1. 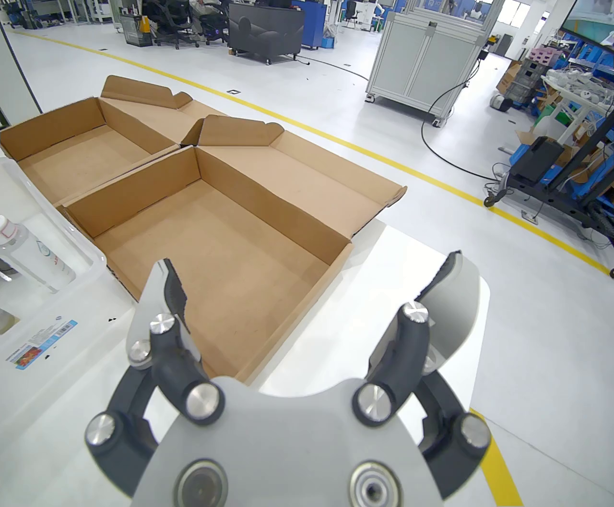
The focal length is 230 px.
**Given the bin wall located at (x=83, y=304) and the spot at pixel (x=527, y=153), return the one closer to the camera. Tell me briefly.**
Going with the bin wall located at (x=83, y=304).

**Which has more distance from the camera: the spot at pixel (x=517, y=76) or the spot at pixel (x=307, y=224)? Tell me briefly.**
The spot at pixel (x=517, y=76) is deeper.

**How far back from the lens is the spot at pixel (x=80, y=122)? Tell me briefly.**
The spot at pixel (x=80, y=122) sits about 49.2 centimetres away.

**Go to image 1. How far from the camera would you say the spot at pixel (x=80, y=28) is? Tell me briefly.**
Maybe 404.1 centimetres.

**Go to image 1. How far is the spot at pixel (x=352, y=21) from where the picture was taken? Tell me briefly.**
That's 591.0 centimetres.

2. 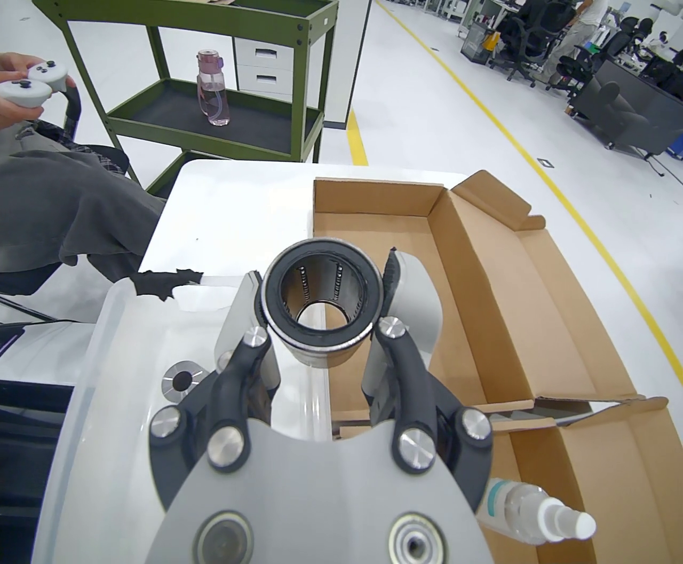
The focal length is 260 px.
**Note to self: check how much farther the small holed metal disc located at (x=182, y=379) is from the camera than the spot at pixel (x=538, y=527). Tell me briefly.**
Just about 9.6 centimetres.

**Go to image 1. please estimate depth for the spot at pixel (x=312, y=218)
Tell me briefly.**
It's about 32.8 centimetres away.

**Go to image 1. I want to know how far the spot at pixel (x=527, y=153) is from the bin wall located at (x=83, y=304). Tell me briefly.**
Looks like 216.9 centimetres.

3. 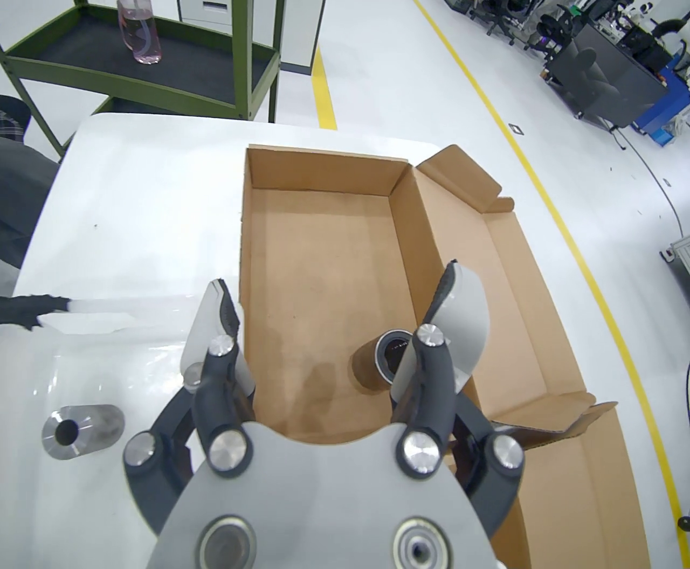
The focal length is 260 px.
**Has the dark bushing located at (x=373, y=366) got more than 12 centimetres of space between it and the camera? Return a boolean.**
True

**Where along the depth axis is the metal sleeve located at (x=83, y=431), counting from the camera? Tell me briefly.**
Depth: 17.7 centimetres.

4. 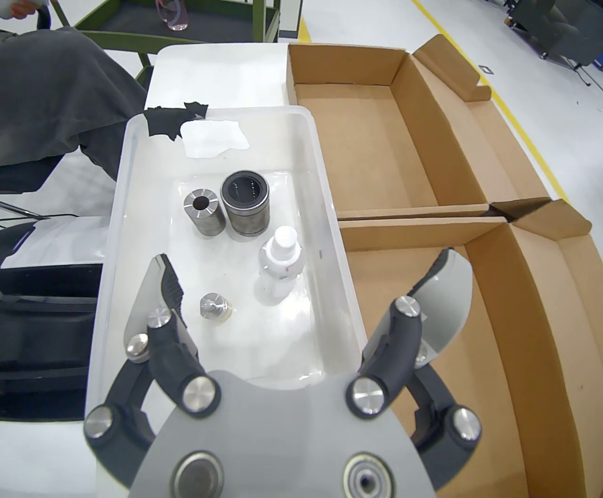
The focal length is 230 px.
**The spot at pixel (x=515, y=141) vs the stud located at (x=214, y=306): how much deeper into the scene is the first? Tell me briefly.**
Something like 20.7 centimetres.

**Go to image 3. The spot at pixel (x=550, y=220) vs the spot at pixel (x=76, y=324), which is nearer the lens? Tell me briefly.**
I'd say the spot at pixel (x=76, y=324).

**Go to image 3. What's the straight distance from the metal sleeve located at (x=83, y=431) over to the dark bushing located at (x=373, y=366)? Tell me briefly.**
22.8 centimetres

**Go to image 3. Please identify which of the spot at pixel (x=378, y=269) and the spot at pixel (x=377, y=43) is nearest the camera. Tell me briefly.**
The spot at pixel (x=378, y=269), I think.

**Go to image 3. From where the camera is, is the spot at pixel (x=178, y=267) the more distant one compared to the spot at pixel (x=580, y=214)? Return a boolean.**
False

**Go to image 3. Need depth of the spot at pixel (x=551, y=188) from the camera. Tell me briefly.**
I'd estimate 168.8 centimetres.

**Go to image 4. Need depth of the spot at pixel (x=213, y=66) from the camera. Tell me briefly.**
Roughly 42.1 centimetres.

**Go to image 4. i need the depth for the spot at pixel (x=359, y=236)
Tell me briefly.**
25.4 centimetres from the camera.

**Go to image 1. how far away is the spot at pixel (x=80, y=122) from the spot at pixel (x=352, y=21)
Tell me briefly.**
approx 820.3 centimetres

